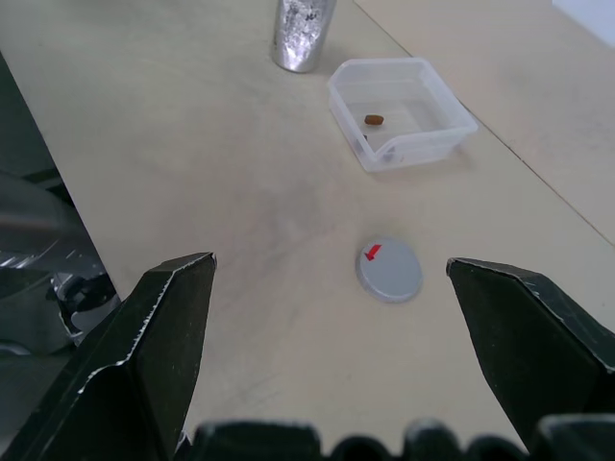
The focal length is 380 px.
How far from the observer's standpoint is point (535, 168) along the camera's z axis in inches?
15.47

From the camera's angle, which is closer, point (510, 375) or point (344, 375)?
point (510, 375)

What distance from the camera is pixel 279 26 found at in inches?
14.25

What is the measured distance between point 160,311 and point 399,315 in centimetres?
22.3

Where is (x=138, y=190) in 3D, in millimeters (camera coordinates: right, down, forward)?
(-119, -28, 275)

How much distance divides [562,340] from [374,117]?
32.9cm

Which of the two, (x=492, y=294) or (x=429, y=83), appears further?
(x=429, y=83)

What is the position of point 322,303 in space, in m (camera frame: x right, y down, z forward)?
(0.013, 0.050, 0.258)

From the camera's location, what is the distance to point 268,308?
0.248 metres

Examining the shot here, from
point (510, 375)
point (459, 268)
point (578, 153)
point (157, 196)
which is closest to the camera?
point (510, 375)

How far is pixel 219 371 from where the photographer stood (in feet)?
0.730

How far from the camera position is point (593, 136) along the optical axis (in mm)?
451

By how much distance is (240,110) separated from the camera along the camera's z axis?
0.342 meters

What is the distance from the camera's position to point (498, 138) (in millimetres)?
407

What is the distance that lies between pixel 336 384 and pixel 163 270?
0.182m

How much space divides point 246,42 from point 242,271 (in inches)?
10.50

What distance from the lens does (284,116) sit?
1.151 feet

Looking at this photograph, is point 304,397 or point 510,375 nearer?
point 510,375

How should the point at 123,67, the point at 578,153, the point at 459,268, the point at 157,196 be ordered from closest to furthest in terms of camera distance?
the point at 459,268
the point at 157,196
the point at 123,67
the point at 578,153

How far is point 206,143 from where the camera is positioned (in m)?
0.312

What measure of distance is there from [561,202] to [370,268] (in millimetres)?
238

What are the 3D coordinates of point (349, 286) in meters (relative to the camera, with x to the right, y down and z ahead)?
(0.033, 0.041, 0.270)

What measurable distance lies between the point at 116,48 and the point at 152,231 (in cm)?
20.6
